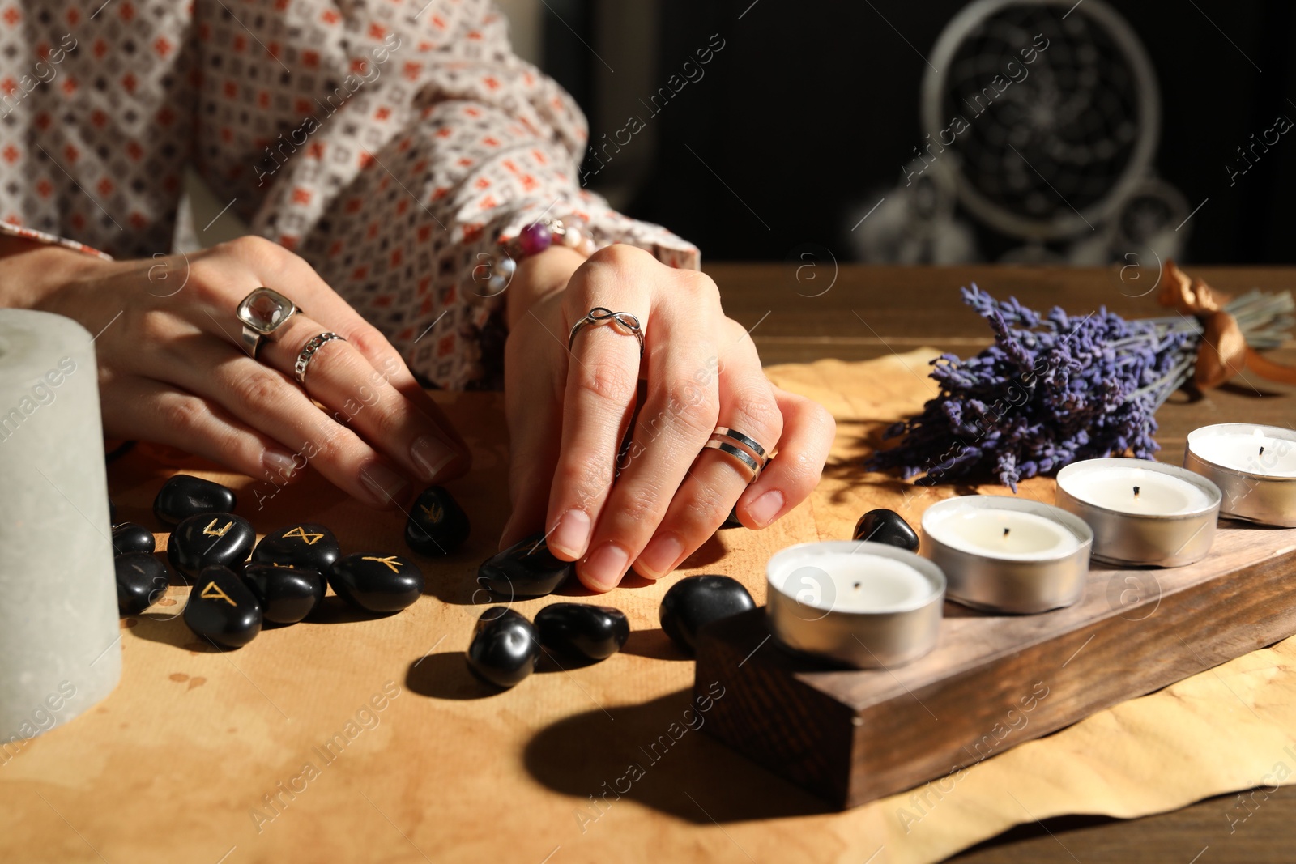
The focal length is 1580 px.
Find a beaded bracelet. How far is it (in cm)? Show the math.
Pixel: (526, 248)
Edges: (472, 276), (580, 229)
Span in pixels = sqrt((580 - 472)^2 + (276 - 229)^2) = 118 px
True span ≈ 3.9 cm
Distance = focal length * true span / span in pixels = 1580 * 3.9 / 118 = 52.2 cm
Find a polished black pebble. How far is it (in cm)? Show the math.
Pixel: (524, 570)
Edges: (477, 576), (574, 563)
Span in pixels = sqrt((574 - 477)^2 + (576 - 563)^2) = 98 px
True span ≈ 2.5 cm
Distance = focal length * true span / span in pixels = 1580 * 2.5 / 98 = 40.3 cm
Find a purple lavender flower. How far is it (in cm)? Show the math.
Pixel: (1046, 393)
Edges: (871, 459), (1276, 319)
Span in pixels = sqrt((1276 - 871)^2 + (459 - 319)^2) = 429 px
True span ≈ 13.1 cm
Distance = focal length * true span / span in pixels = 1580 * 13.1 / 429 = 48.2 cm
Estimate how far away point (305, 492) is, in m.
0.462
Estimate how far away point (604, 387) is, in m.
0.419
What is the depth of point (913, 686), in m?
0.324
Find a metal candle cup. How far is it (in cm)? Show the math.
Pixel: (854, 602)
Edges: (769, 592), (941, 613)
Span in pixels = sqrt((941 - 769)^2 + (613 - 592)^2) = 173 px
True span ≈ 3.6 cm
Distance = focal length * true span / span in pixels = 1580 * 3.6 / 173 = 32.9 cm
